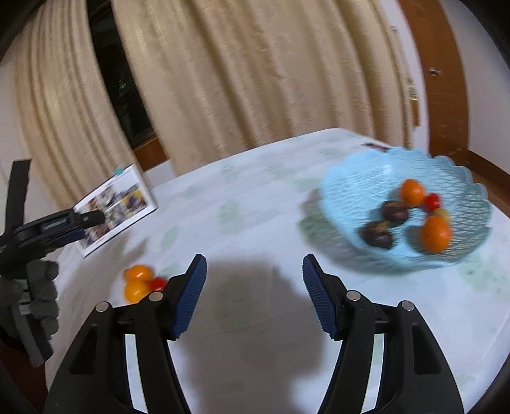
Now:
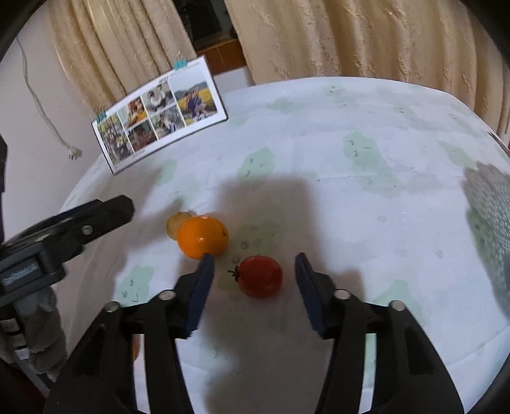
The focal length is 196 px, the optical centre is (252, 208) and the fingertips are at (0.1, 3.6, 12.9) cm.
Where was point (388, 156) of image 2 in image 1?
[244, 209]
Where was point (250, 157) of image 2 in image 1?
[166, 233]
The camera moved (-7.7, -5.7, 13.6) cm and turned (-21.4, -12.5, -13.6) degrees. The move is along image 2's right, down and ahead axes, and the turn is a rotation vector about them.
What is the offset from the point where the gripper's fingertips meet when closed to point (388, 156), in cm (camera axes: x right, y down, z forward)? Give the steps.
Same point in image 1: (244, 209)
Lens distortion: too large to triangulate
Depth by eye ~ 17.2 cm
Right of the camera ~ 14.9 cm
Down from the camera ~ -5.8 cm
Offset = (right, down, depth) - fingertips = (14.9, -5.8, 17.2) - (0.1, 3.6, 12.9) = (14.8, -9.4, 4.3) cm
Would the fingertips close on that exact spot? no
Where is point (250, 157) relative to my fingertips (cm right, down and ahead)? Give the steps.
Same point in image 1: (166, 233)
Lens distortion: too large to triangulate
Depth by eye ~ 23.6 cm
Right of the camera ~ -0.4 cm
Down from the camera ~ -6.3 cm
Offset = (right, down, depth) - fingertips = (-0.4, -6.3, 23.6) - (0.1, 3.6, 12.9) = (-0.5, -9.9, 10.7) cm
Would the fingertips close on that exact spot? no
